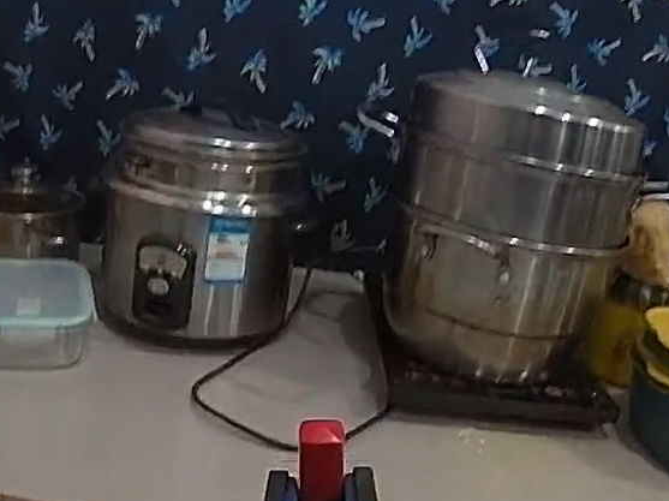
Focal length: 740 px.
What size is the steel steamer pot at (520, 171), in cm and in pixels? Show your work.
Real size ~ 32.9 cm
Opposite edges: (498, 380), (528, 78)
Size in the image = sqrt((528 - 498)**2 + (380 - 78)**2) = 303 px
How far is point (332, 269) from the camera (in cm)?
117.6
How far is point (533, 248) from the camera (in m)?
0.732
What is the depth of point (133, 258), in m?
0.826
